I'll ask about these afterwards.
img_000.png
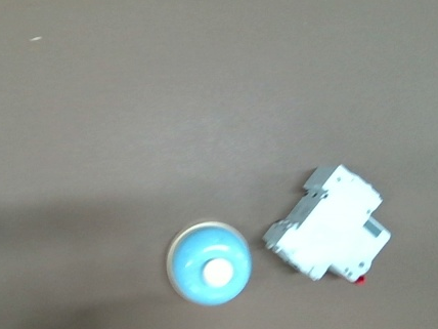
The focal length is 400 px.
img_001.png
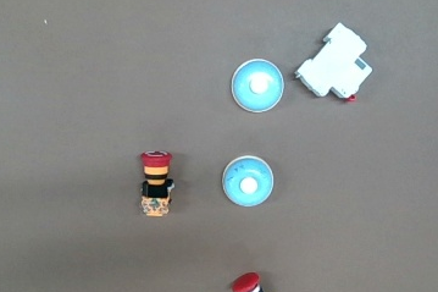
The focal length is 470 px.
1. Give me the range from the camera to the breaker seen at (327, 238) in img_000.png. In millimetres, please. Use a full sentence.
The distance between the camera and the breaker seen at (327, 238) in img_000.png comes out to 286 millimeters.
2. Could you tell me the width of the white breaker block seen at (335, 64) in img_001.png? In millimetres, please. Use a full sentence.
The real-world width of the white breaker block seen at (335, 64) in img_001.png is close to 81 millimeters.
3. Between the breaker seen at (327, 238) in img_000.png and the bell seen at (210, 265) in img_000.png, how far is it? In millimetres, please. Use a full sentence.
Measured in 3D, the distance from the bell seen at (210, 265) in img_000.png to the breaker seen at (327, 238) in img_000.png is 89 millimeters.
